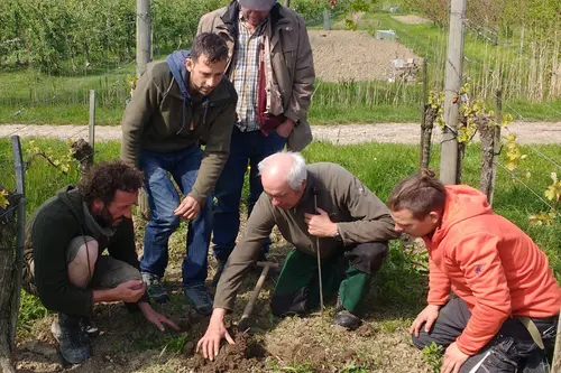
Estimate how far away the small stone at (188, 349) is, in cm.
400.8
